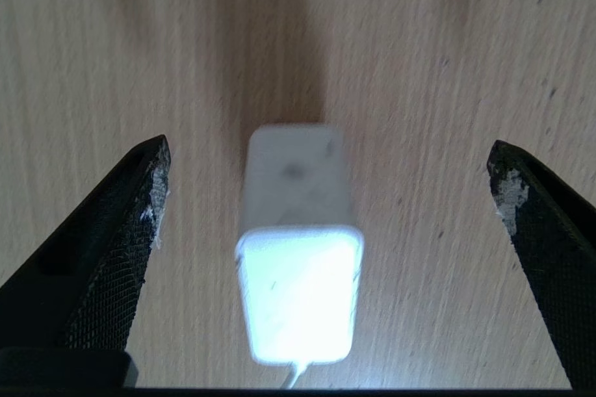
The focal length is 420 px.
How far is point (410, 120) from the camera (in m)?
0.165
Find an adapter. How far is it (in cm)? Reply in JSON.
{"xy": [299, 255], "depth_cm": 10.4}
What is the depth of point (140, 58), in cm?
15.9
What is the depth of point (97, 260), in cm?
7.1
